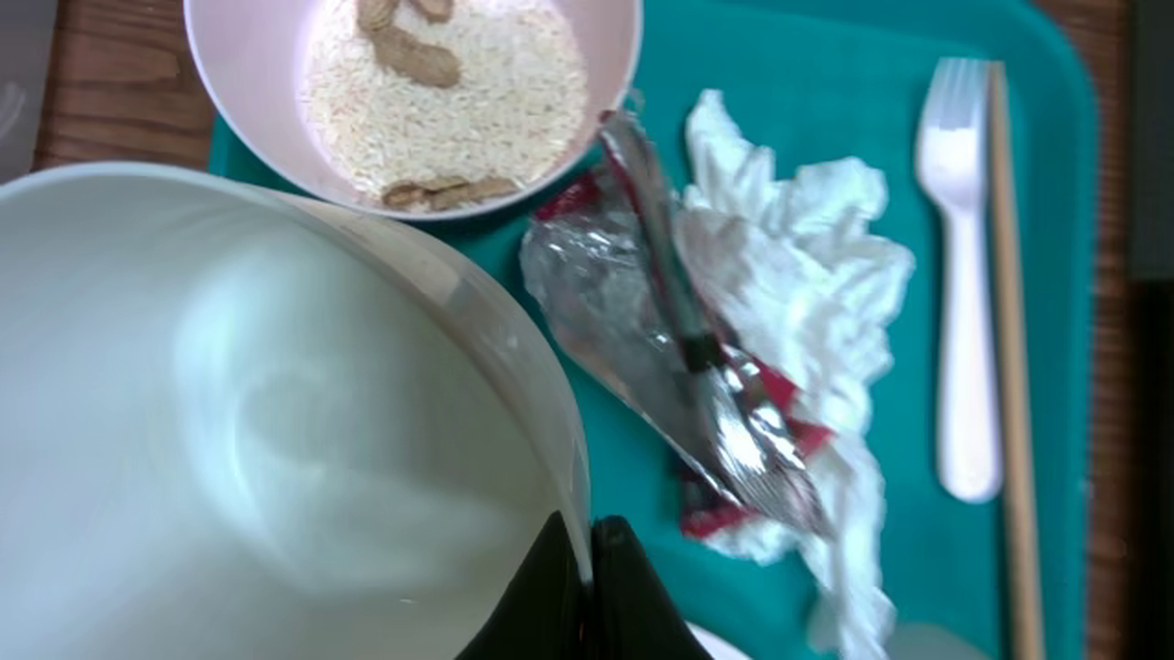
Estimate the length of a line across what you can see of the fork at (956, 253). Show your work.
Physical span ~ 16.7 cm
Edge pixels: (950, 59), (965, 500)
Span in pixels = sqrt((965 - 950)**2 + (500 - 59)**2) = 441 px
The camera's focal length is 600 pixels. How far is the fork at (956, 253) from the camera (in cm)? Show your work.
Depth = focal length * physical span / span in pixels = 600 * 16.7 / 441 = 22.7 cm
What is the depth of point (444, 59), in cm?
18.9
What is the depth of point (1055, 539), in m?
0.212
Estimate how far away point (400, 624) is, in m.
0.126
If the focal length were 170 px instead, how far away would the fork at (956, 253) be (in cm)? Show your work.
Depth = focal length * physical span / span in pixels = 170 * 16.7 / 441 = 6.4 cm
